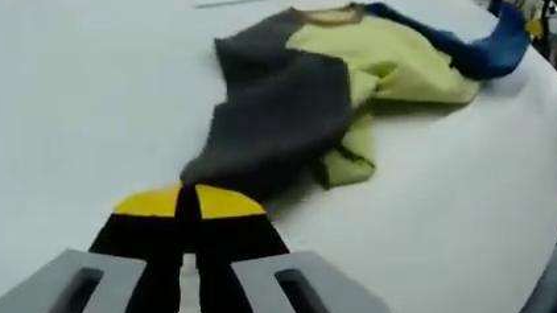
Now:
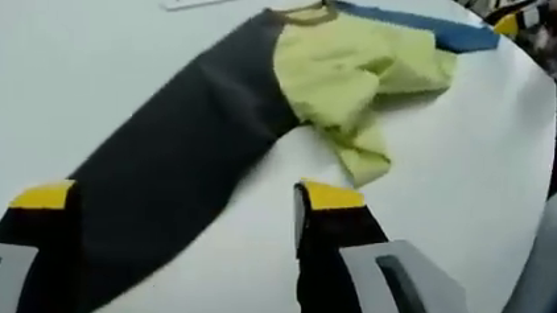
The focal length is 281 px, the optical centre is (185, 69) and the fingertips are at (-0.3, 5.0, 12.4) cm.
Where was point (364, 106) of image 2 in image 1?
[357, 107]
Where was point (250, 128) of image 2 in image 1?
[244, 121]
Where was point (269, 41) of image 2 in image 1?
[282, 37]
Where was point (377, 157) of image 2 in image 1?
[360, 160]
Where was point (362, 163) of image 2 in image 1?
[342, 164]
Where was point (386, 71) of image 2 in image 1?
[389, 75]
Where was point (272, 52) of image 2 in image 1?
[282, 47]
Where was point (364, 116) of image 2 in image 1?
[356, 118]
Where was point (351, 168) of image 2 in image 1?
[329, 169]
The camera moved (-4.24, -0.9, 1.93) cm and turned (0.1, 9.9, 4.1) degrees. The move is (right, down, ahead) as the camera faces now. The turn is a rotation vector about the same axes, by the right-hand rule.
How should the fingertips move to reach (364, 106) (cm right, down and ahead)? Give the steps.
Match in image 1: (357, 107)
Lens distortion: too large to triangulate
Depth ≈ 20.4 cm
Right of the camera ≈ 15.4 cm
Down from the camera ≈ 3.2 cm
From the fingertips = (right, down, depth) - fingertips = (15.4, 3.2, 20.4) - (-0.3, 5.0, 12.4) = (15.7, -1.8, 8.0) cm
Between the fingers? no
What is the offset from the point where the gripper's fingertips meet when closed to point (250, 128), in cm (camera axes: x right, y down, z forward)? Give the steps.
Match in image 1: (244, 121)
Lens distortion: small
With the camera's turn undone = (244, 121) rotated by (-0.1, -9.9, -4.1) degrees = (198, 118)
Shift in x = 198 - 250 = -52 px
Pixels from centre = 198 - 185 = 13 px
Depth = (focal length × move right - pixels from centre × move ahead) / shift = (281 × (-4.24) - 13 × 1.93) / (-52) = (-1191.44 - 25.09) / (-52) = -1216.53 / (-52) = 23.4 cm
Right of the camera ≈ 5.6 cm
Down from the camera ≈ 5.1 cm
From the fingertips = (right, down, depth) - fingertips = (5.6, 5.1, 23.4) - (-0.3, 5.0, 12.4) = (5.9, 0.1, 11.0) cm
Between the fingers? no
